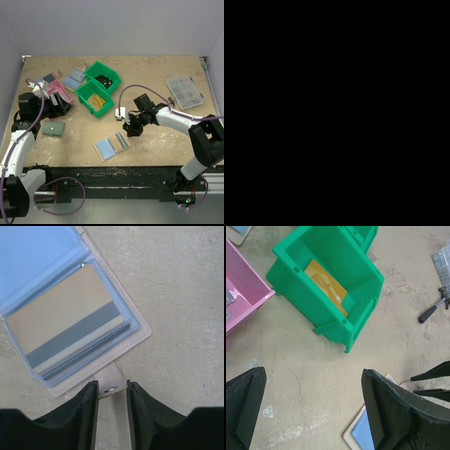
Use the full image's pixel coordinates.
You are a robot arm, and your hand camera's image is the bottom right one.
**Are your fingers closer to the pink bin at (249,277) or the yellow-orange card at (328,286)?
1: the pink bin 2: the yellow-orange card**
1: the pink bin

